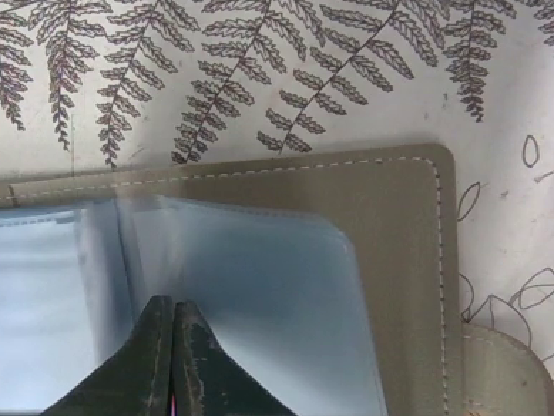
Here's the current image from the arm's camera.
Which is further into the scene, point <158, 356> or point <470, 308>? Tell me briefly. Of the two, point <158, 356> and point <470, 308>, the farther is point <470, 308>.
camera to point <314, 215> distance pls
Tell me briefly. Relative to the camera, point <314, 215> sits at a depth of 0.141 m.
So how far is point <34, 341> from point <158, 356>? Tell me briefly. A string stretched from point <34, 341> to point <158, 356> would measure 0.064 m.
Point <34, 341>: more than 0.3 m from the lens or not? Yes or no? No.
Compute the depth of point <425, 170> in camera coordinates. Tell me briefly. From where the picture was taken, point <425, 170> is about 0.137 m away.
How far is point <425, 170> to point <277, 356>? Tell me briefly. The direct distance between point <425, 170> and point <277, 356> works out to 0.054 m.
